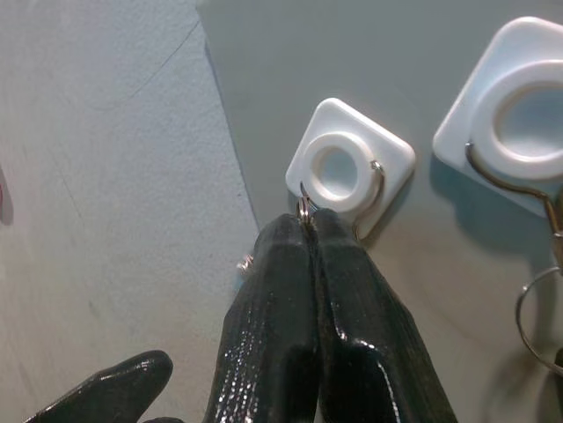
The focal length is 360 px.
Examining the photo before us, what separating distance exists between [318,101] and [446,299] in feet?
0.24

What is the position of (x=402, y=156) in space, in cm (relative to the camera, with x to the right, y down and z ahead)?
(3.6, -1.5, 10.6)

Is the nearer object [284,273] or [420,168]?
[284,273]

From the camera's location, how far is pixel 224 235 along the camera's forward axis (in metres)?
0.17

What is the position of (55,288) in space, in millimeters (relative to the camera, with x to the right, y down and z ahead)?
(-231, 84, 365)

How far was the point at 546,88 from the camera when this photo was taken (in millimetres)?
78

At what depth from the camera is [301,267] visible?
0.07 meters

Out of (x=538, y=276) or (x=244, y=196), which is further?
(x=244, y=196)

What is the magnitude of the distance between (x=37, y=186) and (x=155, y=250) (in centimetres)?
20.0

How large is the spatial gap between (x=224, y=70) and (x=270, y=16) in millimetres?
30

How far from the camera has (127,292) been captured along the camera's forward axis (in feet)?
0.85

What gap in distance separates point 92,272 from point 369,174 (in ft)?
0.88

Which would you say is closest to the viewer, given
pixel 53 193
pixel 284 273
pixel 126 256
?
pixel 284 273

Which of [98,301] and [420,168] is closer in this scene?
[420,168]

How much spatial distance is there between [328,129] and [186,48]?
8.9cm

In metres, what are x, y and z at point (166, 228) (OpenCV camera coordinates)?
(-0.066, 0.013, 0.205)

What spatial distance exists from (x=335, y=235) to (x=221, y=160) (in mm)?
92

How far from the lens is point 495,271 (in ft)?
0.32

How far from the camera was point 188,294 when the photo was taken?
20.4 centimetres

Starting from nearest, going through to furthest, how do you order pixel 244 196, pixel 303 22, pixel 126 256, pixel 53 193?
pixel 303 22, pixel 244 196, pixel 126 256, pixel 53 193

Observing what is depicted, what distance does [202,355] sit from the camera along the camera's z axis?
210 millimetres

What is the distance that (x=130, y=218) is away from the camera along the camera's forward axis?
23.3 centimetres

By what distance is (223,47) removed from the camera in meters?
0.14
